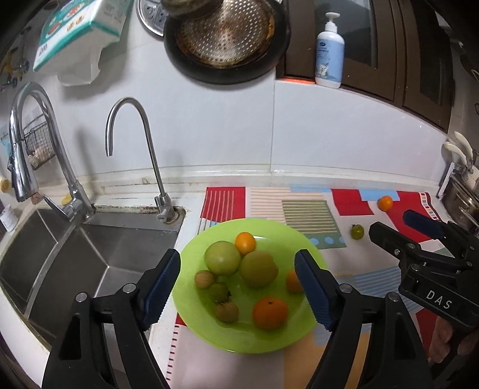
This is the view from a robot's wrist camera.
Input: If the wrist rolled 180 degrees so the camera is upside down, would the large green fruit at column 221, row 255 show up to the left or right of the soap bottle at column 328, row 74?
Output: right
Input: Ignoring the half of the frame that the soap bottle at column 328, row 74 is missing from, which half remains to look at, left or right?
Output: right
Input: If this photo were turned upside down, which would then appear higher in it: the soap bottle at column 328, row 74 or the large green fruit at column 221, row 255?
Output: the large green fruit
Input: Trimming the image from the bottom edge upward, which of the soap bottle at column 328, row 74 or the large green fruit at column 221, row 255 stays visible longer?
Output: the soap bottle
